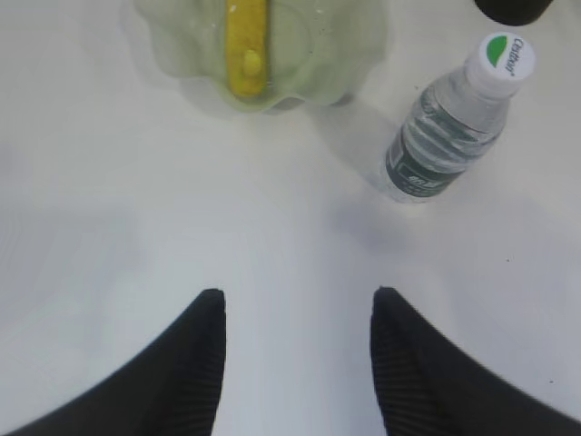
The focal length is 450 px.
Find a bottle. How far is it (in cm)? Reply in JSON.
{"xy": [457, 118], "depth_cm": 27.7}
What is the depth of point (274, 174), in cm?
40.2
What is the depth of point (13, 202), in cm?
38.3
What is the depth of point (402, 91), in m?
0.436
